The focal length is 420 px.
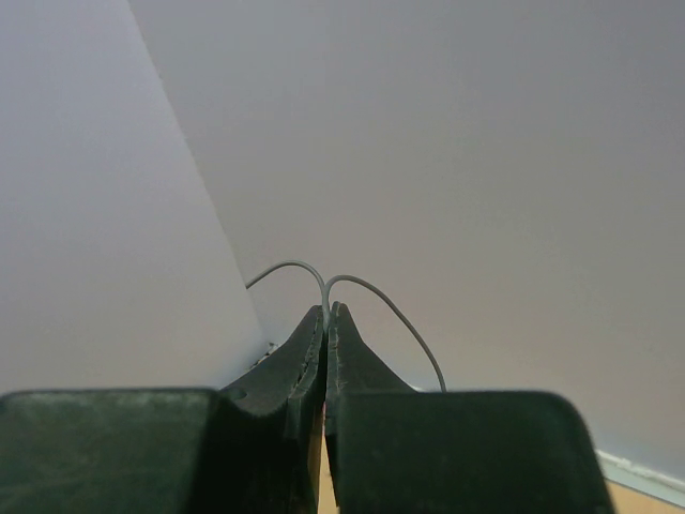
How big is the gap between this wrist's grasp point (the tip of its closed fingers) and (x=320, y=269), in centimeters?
51.6

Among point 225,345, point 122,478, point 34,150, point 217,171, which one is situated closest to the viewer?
point 122,478

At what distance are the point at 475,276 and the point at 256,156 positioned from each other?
0.34 metres

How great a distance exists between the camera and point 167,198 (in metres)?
0.63

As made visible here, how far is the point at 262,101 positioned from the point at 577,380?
0.51 metres

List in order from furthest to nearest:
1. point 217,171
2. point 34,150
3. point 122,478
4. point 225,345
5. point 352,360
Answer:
1. point 225,345
2. point 217,171
3. point 34,150
4. point 352,360
5. point 122,478

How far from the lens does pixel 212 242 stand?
2.316ft

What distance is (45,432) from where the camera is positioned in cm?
3.2

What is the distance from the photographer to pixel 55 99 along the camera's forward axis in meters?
0.50

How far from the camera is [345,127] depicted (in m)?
0.49

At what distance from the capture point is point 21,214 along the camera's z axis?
1.605ft

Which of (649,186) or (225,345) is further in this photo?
(225,345)

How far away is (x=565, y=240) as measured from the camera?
16.21 inches

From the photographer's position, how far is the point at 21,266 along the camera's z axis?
0.50m

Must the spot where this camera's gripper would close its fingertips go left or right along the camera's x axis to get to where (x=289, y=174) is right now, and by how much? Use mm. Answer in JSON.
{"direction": "left", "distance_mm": 71}

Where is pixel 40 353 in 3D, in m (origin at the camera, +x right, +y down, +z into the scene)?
(-0.384, 0.118, 0.527)

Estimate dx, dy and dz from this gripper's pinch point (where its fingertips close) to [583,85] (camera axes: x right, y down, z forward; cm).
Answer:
(19.5, -15.8, 18.3)

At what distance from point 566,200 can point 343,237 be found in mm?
292

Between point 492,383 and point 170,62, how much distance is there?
638 mm

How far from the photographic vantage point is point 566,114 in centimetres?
35.1

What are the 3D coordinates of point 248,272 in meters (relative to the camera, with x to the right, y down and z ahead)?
(-0.179, 0.023, 0.792)

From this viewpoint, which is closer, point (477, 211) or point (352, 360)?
point (352, 360)

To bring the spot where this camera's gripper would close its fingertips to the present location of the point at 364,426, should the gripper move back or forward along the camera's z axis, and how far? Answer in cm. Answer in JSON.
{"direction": "back", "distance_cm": 11.7}

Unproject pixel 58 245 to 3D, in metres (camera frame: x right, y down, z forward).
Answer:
(-0.359, -0.018, 0.524)

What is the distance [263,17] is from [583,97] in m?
0.34

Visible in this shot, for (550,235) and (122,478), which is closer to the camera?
(122,478)

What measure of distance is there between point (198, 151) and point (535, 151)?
50.5cm
